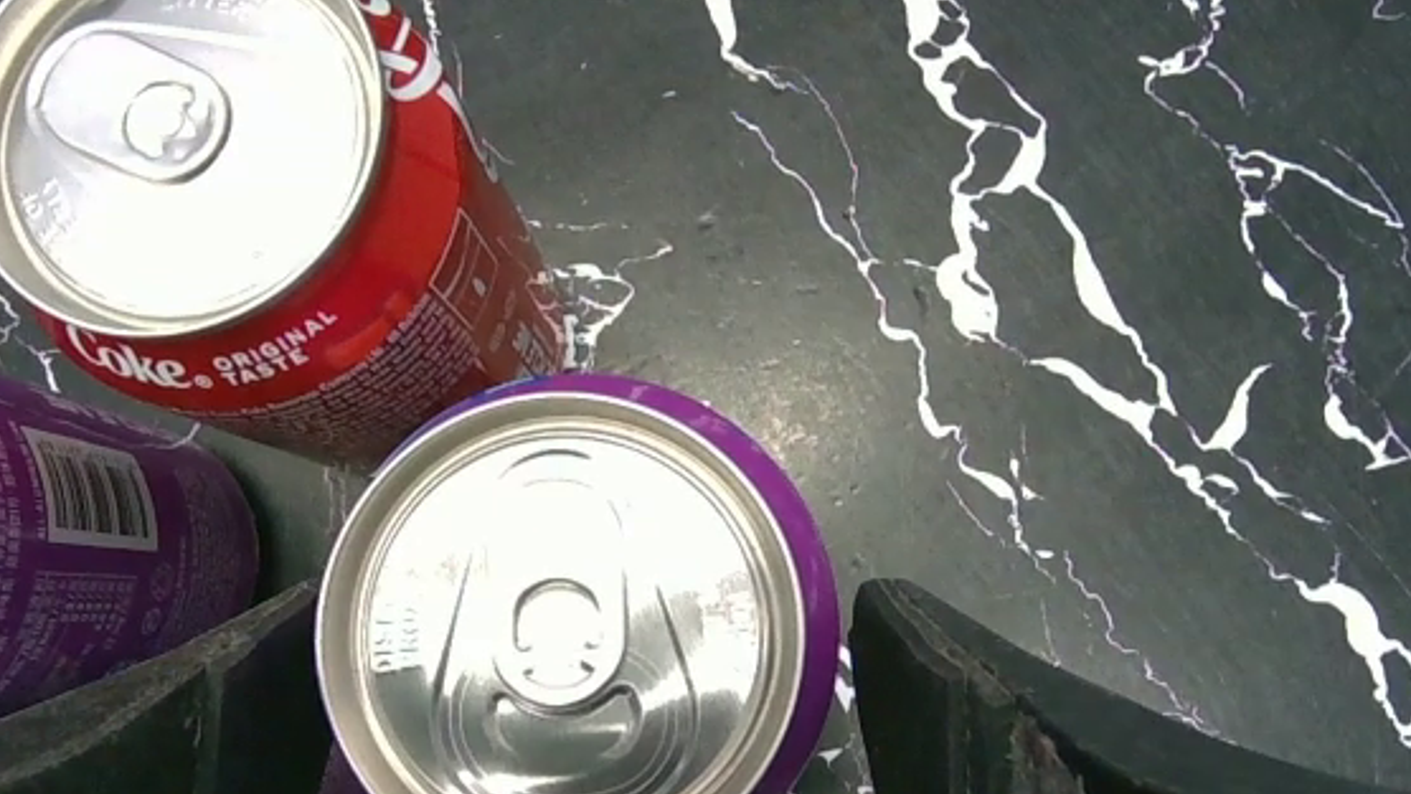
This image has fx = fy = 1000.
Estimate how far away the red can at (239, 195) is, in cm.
12.3
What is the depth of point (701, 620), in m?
0.108
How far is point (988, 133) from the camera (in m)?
0.231
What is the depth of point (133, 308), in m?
0.118
